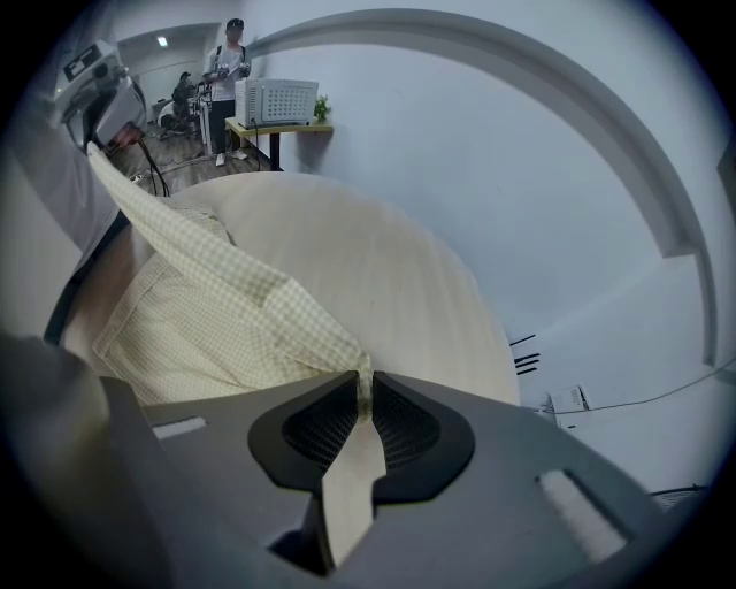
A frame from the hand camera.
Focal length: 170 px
Q1. The point at (527, 251) or the point at (292, 180): which one is farther away from the camera?
A1. The point at (527, 251)

Q2. 44 centimeters — is the point at (424, 146) closer than that to the camera? Answer yes or no.
A2. No

Q3. Tell me: the point at (377, 160) or the point at (492, 223), which is nearer the camera?
A3. The point at (492, 223)

Q4. In three-dimensional space, how far apart are the point at (424, 146) and the point at (527, 251) (cm)?
A4. 65.3 centimeters

Q5. How far off is the point at (423, 209) from whoever took this picture (cm)?
A5. 83.7 centimeters

Q6. Estimate depth: the point at (518, 282). Report lengths in cm.
A6. 67.9 centimeters

